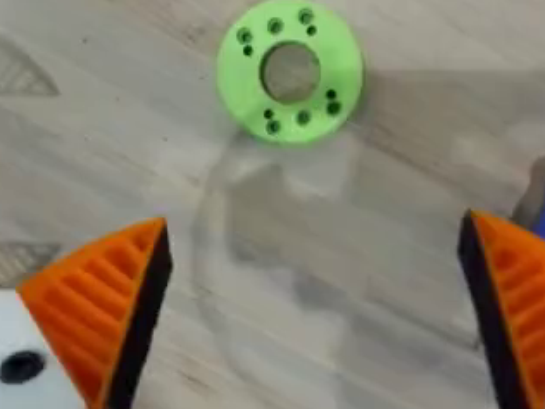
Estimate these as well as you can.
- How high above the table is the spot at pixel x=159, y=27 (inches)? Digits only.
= 0.0
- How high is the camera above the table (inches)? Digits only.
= 16.1
